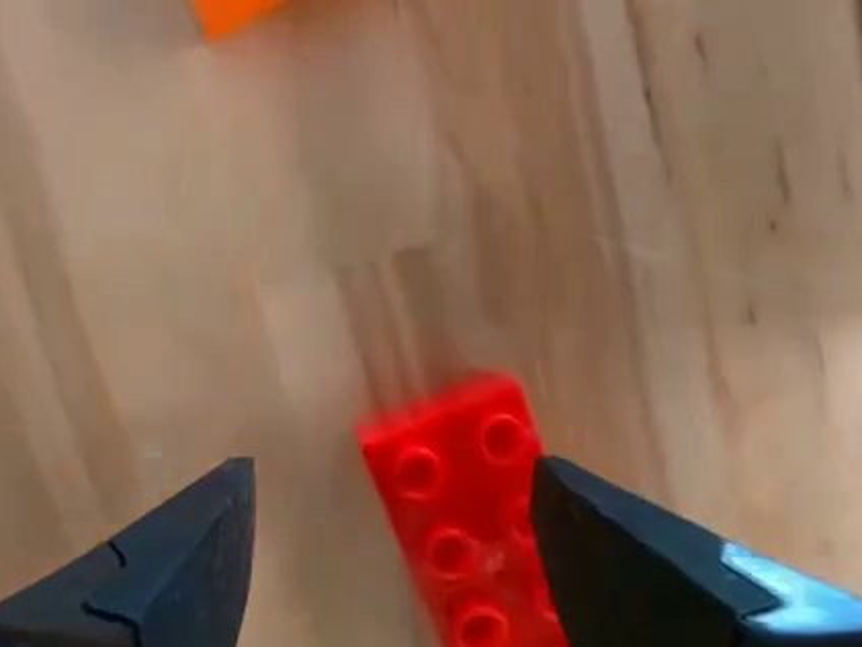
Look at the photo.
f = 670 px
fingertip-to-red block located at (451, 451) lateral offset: 1.1 centimeters to the right.
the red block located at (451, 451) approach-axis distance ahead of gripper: 2.0 centimeters.
